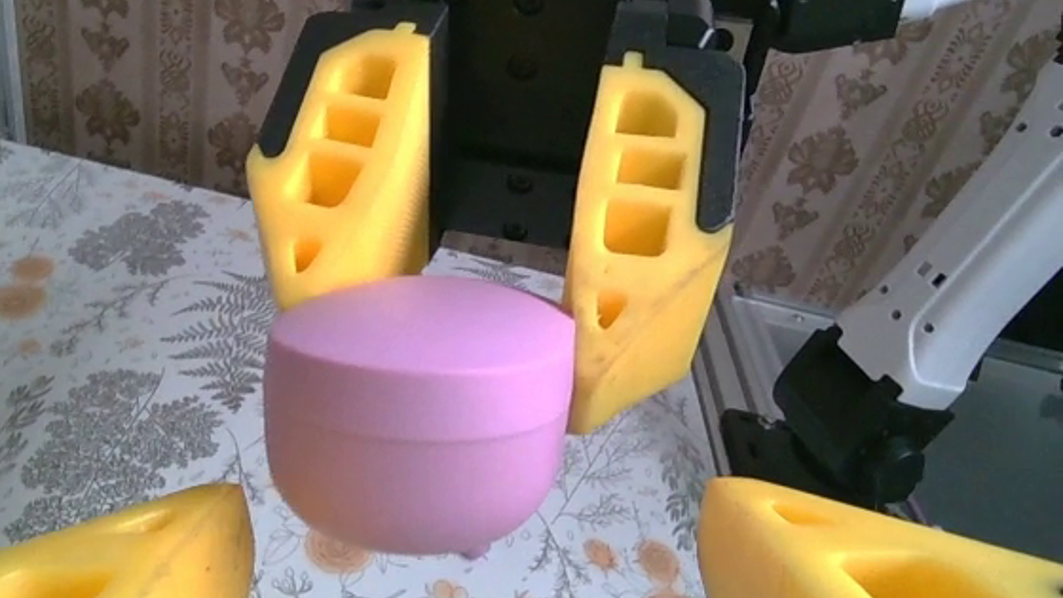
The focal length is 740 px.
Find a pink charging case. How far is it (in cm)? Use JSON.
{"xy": [420, 390], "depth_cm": 7.7}
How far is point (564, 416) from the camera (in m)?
0.093
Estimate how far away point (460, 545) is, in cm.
8.6
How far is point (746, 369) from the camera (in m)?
0.662
